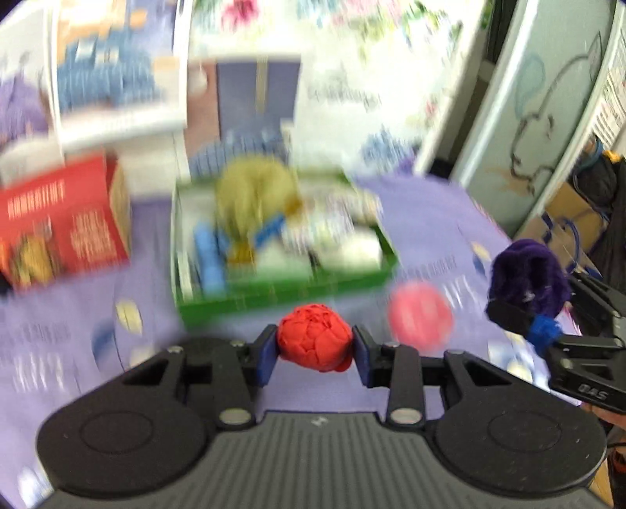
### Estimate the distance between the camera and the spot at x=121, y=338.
about 280 mm

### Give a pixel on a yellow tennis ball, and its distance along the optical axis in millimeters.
not in frame

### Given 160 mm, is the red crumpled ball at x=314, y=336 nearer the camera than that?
yes

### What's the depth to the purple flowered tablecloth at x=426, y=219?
about 545 mm

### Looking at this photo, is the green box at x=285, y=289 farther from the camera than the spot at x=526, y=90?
no

